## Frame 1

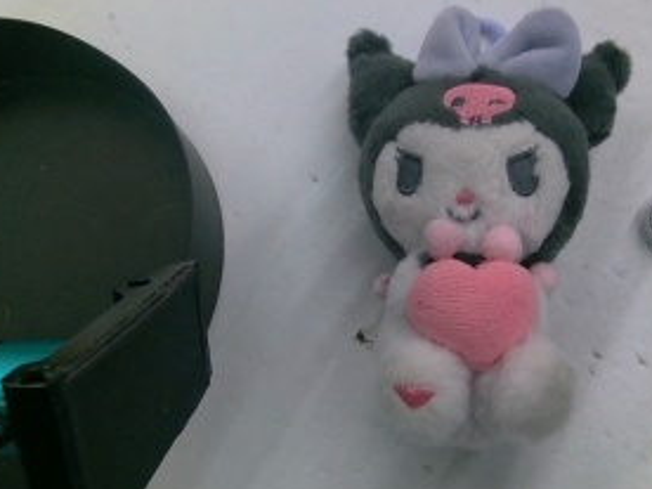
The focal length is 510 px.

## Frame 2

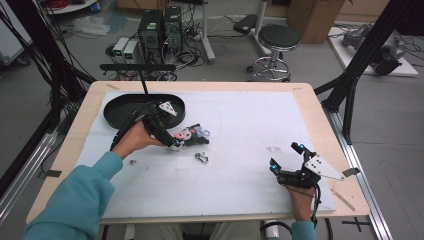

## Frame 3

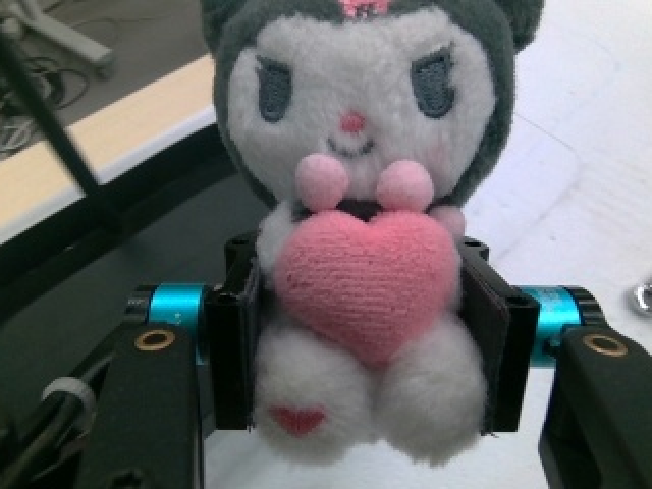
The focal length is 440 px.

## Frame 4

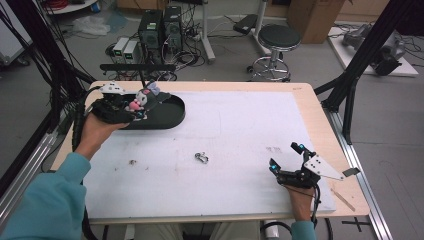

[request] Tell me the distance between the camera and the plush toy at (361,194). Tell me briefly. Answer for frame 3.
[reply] Maybe 8.9cm.
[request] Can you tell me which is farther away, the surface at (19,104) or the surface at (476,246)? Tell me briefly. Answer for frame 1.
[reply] Looks like the surface at (19,104).
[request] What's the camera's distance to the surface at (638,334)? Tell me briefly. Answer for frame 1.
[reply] About 15.2cm.
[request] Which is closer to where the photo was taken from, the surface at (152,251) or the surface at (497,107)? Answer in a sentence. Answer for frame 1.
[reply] The nearer one is the surface at (497,107).
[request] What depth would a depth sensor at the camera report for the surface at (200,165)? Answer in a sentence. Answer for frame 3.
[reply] It's roughly 30.6cm from the lens.
